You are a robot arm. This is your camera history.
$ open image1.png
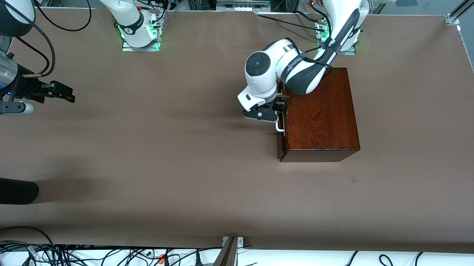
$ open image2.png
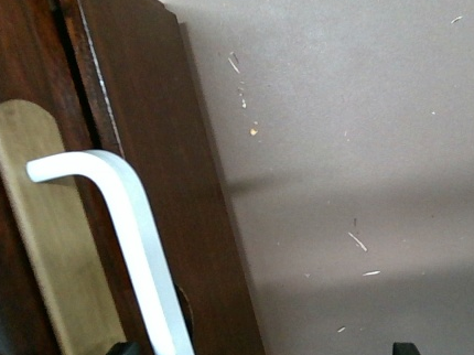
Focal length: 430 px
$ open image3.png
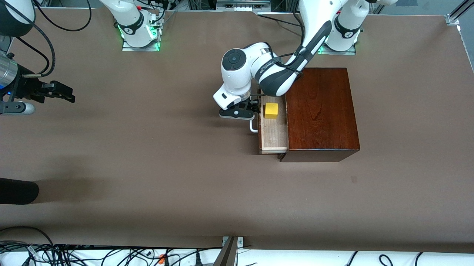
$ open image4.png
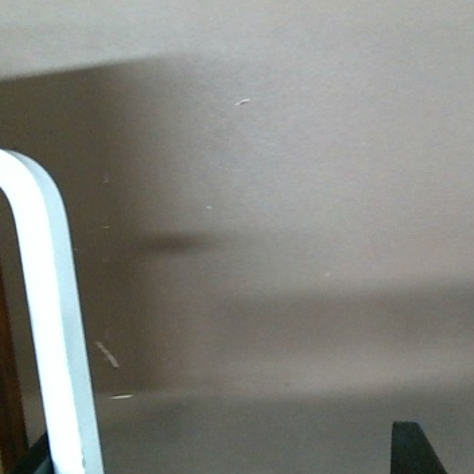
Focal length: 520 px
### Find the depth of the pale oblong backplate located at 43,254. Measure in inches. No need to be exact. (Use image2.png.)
5 inches

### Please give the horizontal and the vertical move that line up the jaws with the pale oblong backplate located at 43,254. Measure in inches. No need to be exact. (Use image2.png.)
3 inches left and 2 inches up

